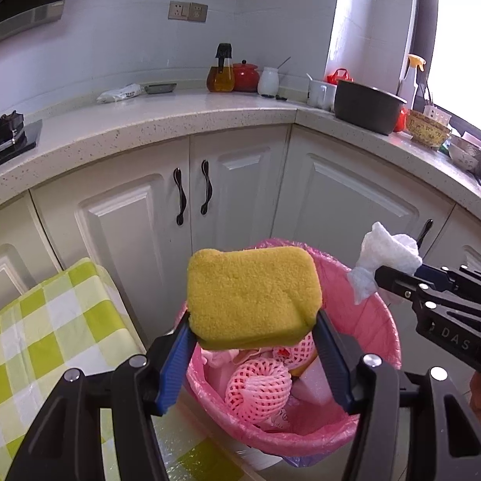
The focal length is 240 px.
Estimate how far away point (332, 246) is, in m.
0.649
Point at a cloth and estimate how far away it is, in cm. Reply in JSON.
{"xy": [380, 249], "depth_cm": 17.6}
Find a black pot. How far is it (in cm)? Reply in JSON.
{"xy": [372, 109], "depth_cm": 41.4}
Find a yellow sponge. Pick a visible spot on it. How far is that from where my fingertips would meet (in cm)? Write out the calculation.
Where the fingertips would meet: pixel (254, 318), depth ≈ 13.1 cm
Yellow sponge: pixel (255, 298), depth ≈ 11.3 cm
Forward = object depth − fingertip depth = 11.3 − 13.1 = -1.8 cm
Right of the fingertips ≈ 0.0 cm
Down from the fingertips ≈ -1.4 cm
Straight-line distance = √(forward² + right² + down²) = √((-1.8)² + 0.0² + (-1.4)²) = 2.3 cm
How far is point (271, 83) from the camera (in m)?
0.661
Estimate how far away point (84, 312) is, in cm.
26.8
